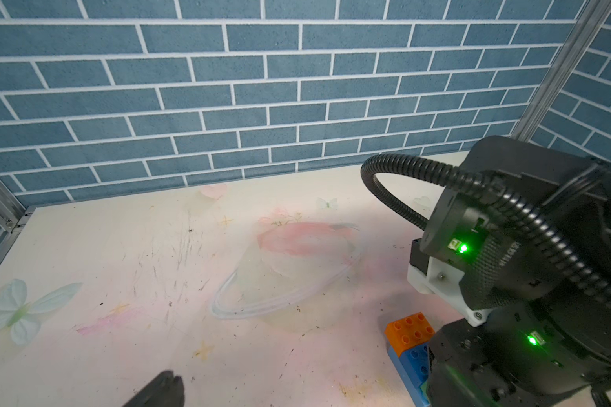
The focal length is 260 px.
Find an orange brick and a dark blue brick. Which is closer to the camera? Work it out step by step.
Orange brick: pixel (409, 331), depth ≈ 29.8 cm
Dark blue brick: pixel (30, 133), depth ≈ 42.9 cm
Comparison: 29.8 < 42.9
Closer to the camera: orange brick
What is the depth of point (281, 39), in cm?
43.7
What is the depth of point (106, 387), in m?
0.287
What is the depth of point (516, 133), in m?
0.712
